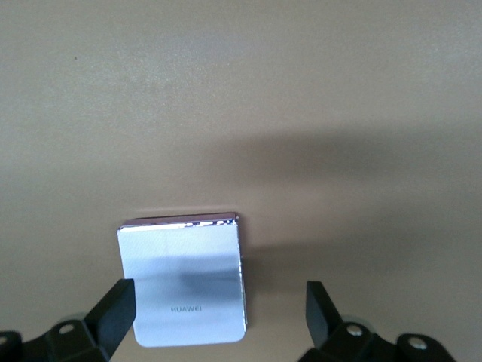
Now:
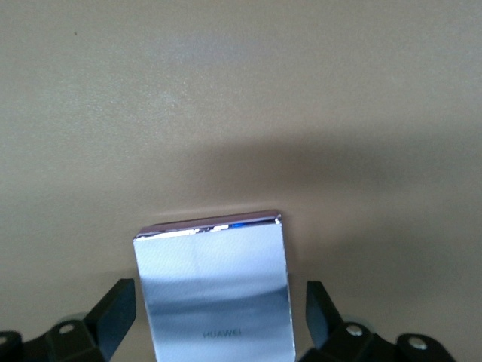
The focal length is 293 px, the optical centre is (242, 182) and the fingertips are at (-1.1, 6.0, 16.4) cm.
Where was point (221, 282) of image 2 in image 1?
[186, 268]
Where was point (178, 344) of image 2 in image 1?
[151, 315]
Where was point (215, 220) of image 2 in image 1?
[185, 218]
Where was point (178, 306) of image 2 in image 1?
[152, 286]
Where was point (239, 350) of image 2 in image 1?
[200, 321]
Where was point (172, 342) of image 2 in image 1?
[146, 314]
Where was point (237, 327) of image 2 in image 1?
[198, 304]
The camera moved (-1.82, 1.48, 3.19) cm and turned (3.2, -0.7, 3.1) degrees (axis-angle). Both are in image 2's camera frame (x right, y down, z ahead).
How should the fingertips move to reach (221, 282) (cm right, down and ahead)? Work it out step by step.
Same point in image 1: (186, 268)
Lens distortion: small
Corrected for the turn = (186, 268) rotated by (-3.2, 0.7, -3.1) degrees = (194, 289)
Shift in x = 194 - 221 = -27 px
Pixels from centre = 194 - 242 = -48 px
Depth = (focal length * move right - pixels from centre * move ahead) / shift = (293 * (-1.82) - (-48) * 3.19) / (-27) = (-533.26 - (-153.12)) / (-27) = -380.14 / (-27) = 14.1 cm
Right of the camera = (x - centre x) * depth / focal length = (221 - 242) * 14.1 / 293 = -1.0 cm
Down from the camera = (y - centre y) * depth / focal length = (282 - 182) * 14.1 / 293 = 4.8 cm
From the fingertips = (right, down, depth) - fingertips = (-1.0, 4.8, 14.1) - (-1.1, 6.0, 16.4) = (0.1, -1.2, -2.3) cm
Would closing now pinch that exact spot? maybe
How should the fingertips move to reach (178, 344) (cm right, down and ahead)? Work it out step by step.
Same point in image 1: (151, 315)
Lens distortion: small
Corrected for the turn = (151, 315) rotated by (-3.2, 0.7, -3.1) degrees = (160, 340)
Shift in x = 160 - 178 = -18 px
Pixels from centre = 160 - 242 = -82 px
Depth = (focal length * move right - pixels from centre * move ahead) / shift = (293 * (-1.82) - (-82) * 3.19) / (-18) = (-533.26 - (-261.58)) / (-18) = -271.68 / (-18) = 15.1 cm
Right of the camera: about -3.3 cm
Down from the camera: about 8.5 cm
From the fingertips = (right, down, depth) - fingertips = (-3.3, 8.5, 15.1) - (-1.1, 6.0, 16.4) = (-2.2, 2.5, -1.3) cm
Would closing now pinch that exact spot? no
